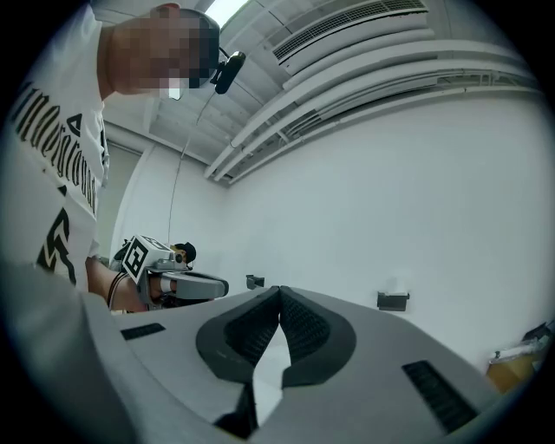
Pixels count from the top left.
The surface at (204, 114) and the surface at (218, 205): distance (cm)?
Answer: approximately 140.6 centimeters
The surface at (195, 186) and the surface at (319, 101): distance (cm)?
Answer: approximately 205.8 centimeters
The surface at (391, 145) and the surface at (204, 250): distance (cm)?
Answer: approximately 247.3 centimeters
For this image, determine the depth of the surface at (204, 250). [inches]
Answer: approximately 71.1 inches
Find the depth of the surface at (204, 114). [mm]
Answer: approximately 1291 millimeters
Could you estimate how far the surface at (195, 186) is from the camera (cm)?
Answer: approximately 190.6 centimeters
